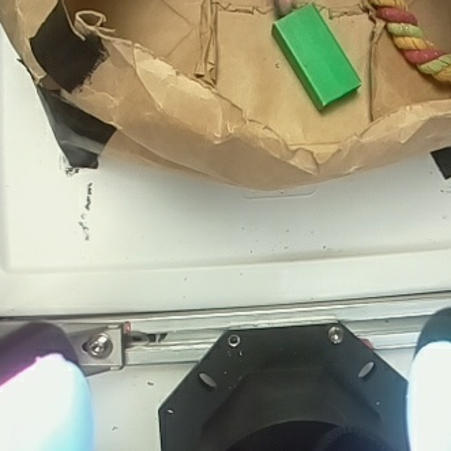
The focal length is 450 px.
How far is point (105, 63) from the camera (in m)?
0.167
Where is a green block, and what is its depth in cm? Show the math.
Location: (309, 45)
Edge pixels: (290, 14), (340, 97)
Apparent size = √((340 − 290)² + (97 − 14)²) = 97 px
Actual size ≈ 6.1 cm
Depth = focal length × actual size ÷ apparent size = 450 × 6.1 ÷ 97 = 28.3 cm
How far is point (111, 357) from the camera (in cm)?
27.8
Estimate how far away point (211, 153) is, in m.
0.171
